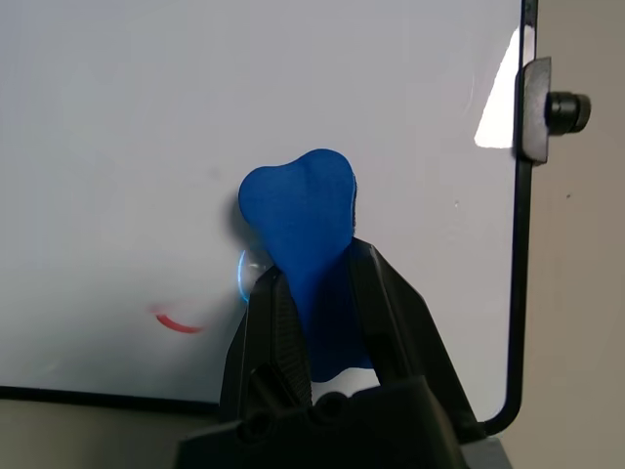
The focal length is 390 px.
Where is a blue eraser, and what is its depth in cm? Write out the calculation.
Position in the image: (303, 240)
Edge pixels: (287, 163), (354, 367)
Size in the image = √((354 − 287)² + (367 − 163)²) = 215 px
Actual size ≈ 7.5 cm
Depth = focal length × actual size / size in the image = 390 × 7.5 / 215 = 13.6 cm
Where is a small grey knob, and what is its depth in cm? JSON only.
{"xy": [566, 109], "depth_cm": 15.9}
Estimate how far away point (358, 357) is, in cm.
13.4
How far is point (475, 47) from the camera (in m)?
0.159
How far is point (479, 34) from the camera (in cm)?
15.9
